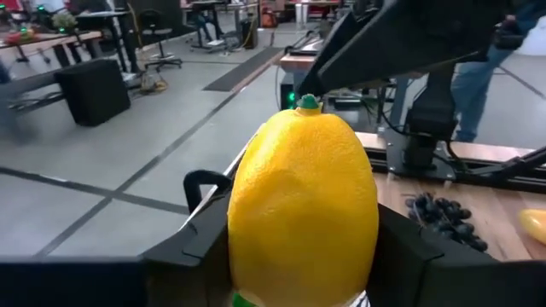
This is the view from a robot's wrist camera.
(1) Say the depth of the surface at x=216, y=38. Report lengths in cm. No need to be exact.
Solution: The camera is 586 centimeters from the surface at x=216, y=38.
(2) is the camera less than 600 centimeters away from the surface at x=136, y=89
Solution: yes
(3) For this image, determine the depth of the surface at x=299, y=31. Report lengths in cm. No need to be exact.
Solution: 551 centimeters from the camera.
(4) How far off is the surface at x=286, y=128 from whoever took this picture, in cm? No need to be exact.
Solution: Roughly 8 centimeters.
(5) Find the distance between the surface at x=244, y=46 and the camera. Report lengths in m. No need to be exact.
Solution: I'd estimate 5.84 meters.
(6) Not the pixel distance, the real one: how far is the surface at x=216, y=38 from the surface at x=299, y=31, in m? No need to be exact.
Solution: About 1.77 meters.
